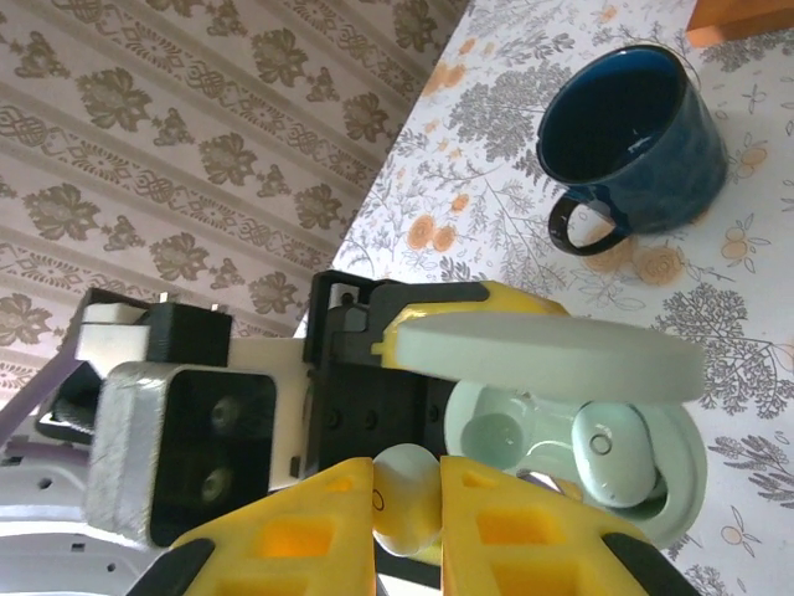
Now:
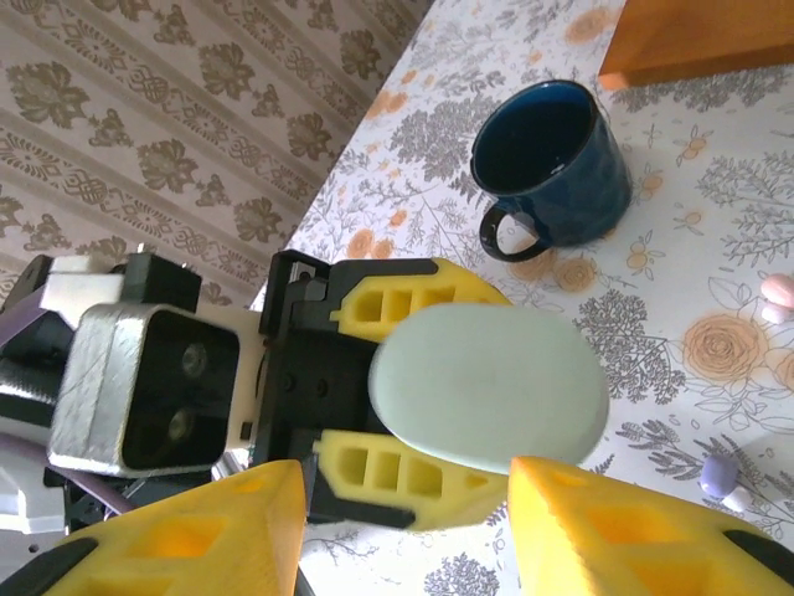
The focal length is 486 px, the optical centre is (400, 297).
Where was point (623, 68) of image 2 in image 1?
[717, 20]
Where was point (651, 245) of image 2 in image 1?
[753, 231]
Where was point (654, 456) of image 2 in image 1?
[756, 477]
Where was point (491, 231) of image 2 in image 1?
[561, 223]
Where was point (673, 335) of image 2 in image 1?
[779, 339]
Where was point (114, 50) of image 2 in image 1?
[171, 48]
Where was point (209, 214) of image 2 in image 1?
[270, 204]
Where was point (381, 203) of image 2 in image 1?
[441, 186]
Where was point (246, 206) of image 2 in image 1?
[306, 194]
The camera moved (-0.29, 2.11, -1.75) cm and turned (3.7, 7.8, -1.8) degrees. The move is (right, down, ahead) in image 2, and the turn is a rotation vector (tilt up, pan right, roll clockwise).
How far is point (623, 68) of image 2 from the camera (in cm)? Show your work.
Match in image 1: (717, 20)
Lens distortion: small
Corrected for the turn = (717, 20) rotated by (-3.7, -7.8, 1.8) degrees = (629, 86)
Parallax in y = 86 - 68 = 18 px
Pixels from centre = 86 - 297 = -211 px
Depth = (focal length * move down - pixels from centre * move ahead) / parallax = (486 * 2.11 - (-211) * (-1.75)) / 18 = (1025.46 - 369.25) / 18 = 656.21 / 18 = 36.5 cm
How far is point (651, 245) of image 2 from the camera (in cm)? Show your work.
Match in image 1: (753, 231)
Lens distortion: small
Corrected for the turn = (753, 231) rotated by (-3.7, -7.8, 1.8) degrees = (660, 276)
Parallax in y = 276 - 245 = 31 px
Pixels from centre = 276 - 297 = -21 px
Depth = (focal length * move down - pixels from centre * move ahead) / parallax = (486 * 2.11 - (-21) * (-1.75)) / 31 = (1025.46 - 36.75) / 31 = 988.71 / 31 = 31.9 cm
